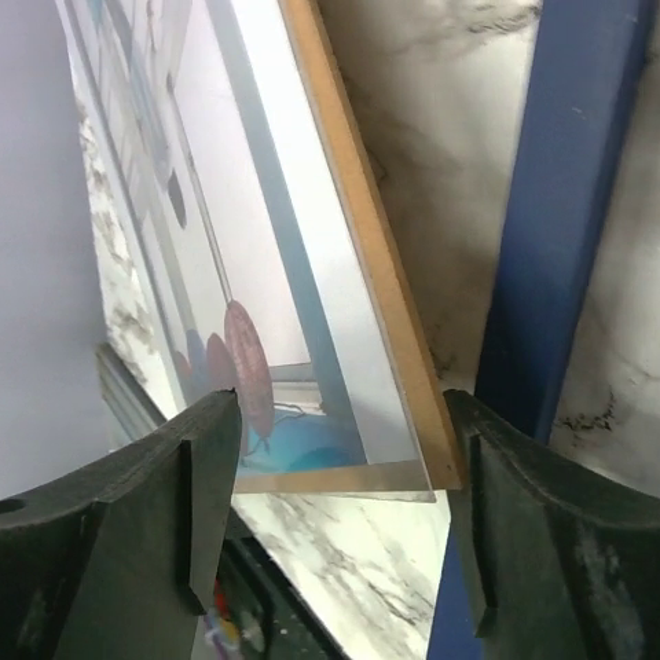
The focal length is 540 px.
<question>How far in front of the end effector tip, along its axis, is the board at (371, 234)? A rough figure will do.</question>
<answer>Around 18 mm</answer>
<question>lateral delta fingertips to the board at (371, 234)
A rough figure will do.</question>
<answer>9 mm right</answer>
